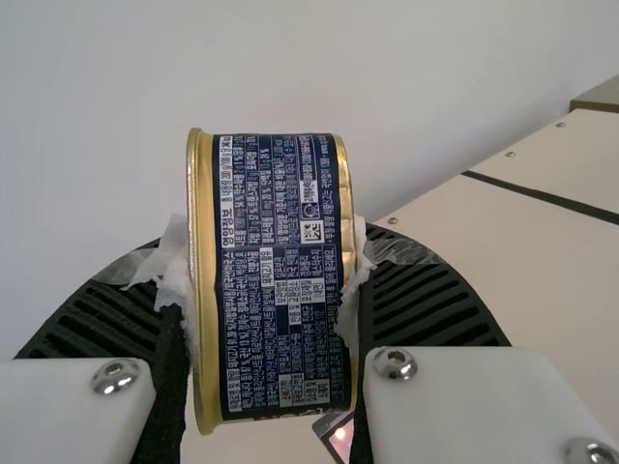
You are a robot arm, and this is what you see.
The camera is separated from the can by 4.1 inches.
A grasp on the can requires a jaw opening of about 1.6 inches.
The span of the can along its longest direction is 3.0 inches.
